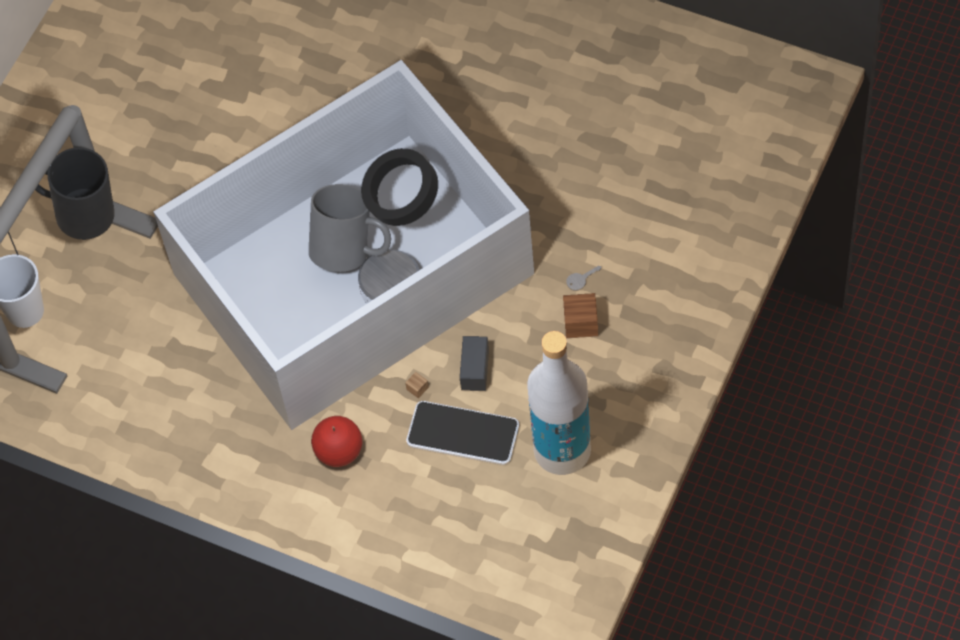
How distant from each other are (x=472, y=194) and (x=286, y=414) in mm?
408

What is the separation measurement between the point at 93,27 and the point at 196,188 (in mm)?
467

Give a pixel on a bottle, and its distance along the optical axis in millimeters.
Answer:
(559,409), 3385 millimeters

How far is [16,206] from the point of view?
3.491 metres

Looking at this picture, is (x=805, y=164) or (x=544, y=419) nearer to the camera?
(x=544, y=419)

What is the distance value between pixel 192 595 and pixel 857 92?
124.6 centimetres

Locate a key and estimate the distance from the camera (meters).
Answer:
[579,279], 3.686 meters

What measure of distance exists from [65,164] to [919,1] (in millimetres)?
1773

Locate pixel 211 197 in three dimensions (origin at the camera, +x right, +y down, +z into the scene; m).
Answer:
(-0.361, -0.165, 3.622)

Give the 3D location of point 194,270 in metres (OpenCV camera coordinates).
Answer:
(-0.378, -0.065, 3.563)

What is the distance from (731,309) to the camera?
365.4cm

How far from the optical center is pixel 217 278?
3722 millimetres

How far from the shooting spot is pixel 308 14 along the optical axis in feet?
12.895

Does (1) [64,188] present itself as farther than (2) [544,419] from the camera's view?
Yes

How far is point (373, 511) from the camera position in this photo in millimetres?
3541

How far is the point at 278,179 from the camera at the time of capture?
3691 millimetres

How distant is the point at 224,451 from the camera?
141.60 inches

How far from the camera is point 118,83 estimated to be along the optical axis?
3892mm
